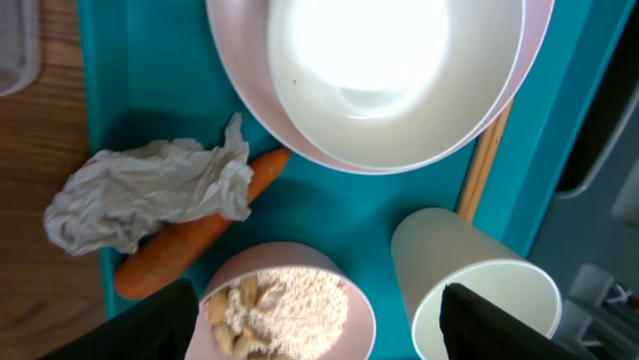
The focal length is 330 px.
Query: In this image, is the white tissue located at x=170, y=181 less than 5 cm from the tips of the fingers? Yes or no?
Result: No
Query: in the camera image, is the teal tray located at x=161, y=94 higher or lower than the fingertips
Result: Higher
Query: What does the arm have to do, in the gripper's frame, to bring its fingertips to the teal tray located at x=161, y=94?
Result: Left: 8.7 cm; up: 3.7 cm; forward: 10.8 cm
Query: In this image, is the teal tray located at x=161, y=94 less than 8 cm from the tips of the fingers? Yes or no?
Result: No
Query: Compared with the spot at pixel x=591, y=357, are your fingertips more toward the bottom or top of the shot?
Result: Top
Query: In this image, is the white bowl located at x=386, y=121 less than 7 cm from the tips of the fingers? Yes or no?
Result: No
